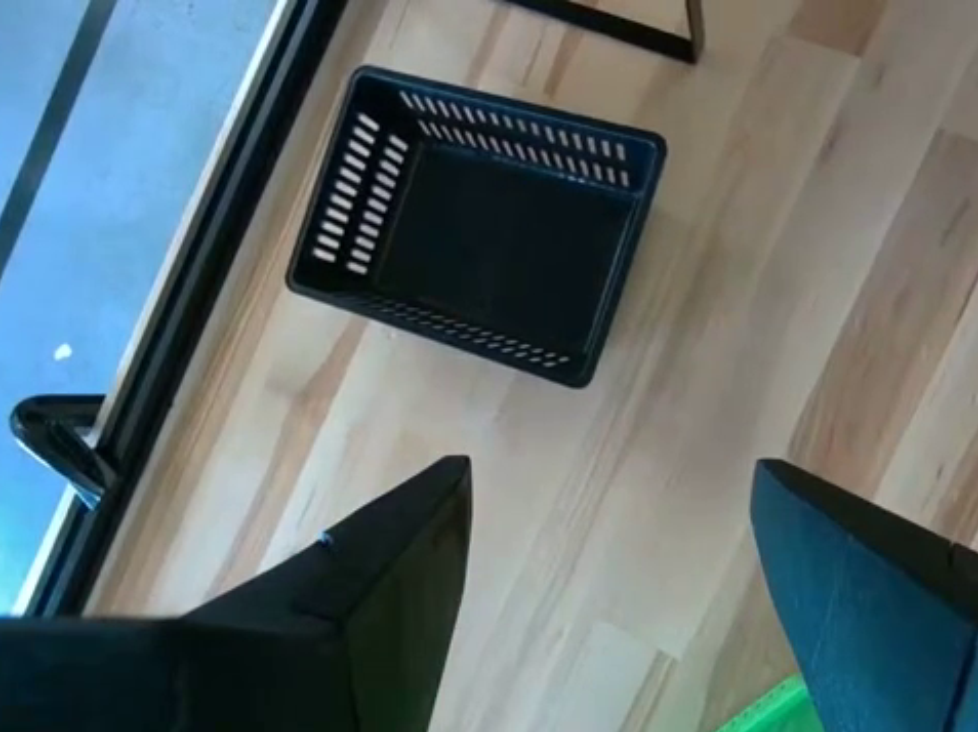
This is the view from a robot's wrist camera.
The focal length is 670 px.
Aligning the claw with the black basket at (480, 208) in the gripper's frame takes 56 mm left and 18 mm up.
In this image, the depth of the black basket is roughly 355 mm.
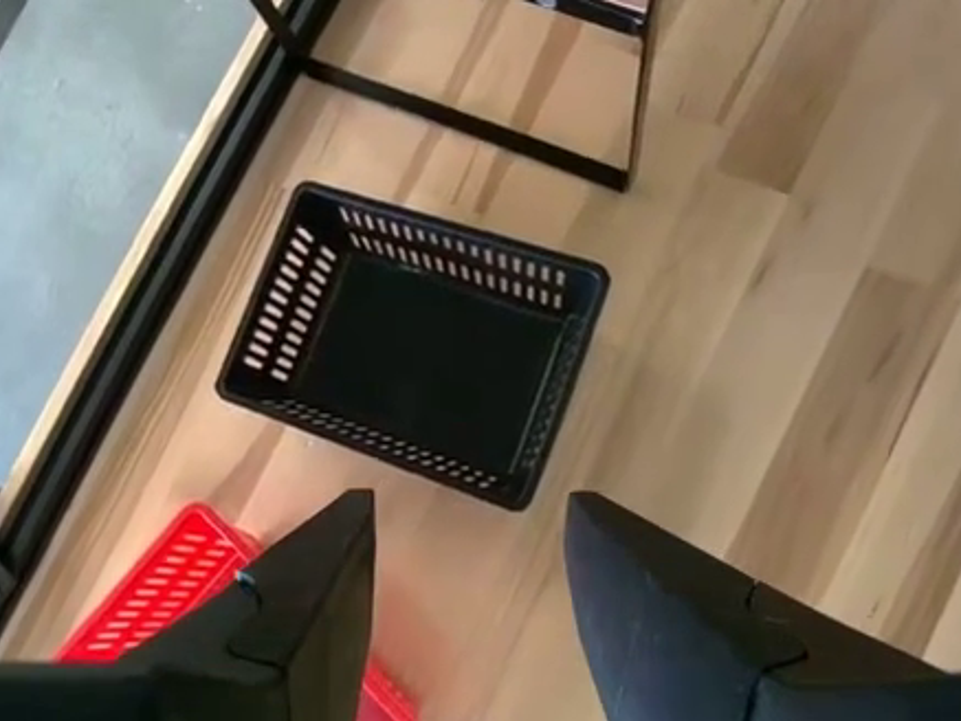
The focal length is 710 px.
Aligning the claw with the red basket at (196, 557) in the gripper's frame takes 122 mm left and 140 mm down.
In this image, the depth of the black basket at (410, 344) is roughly 380 mm.
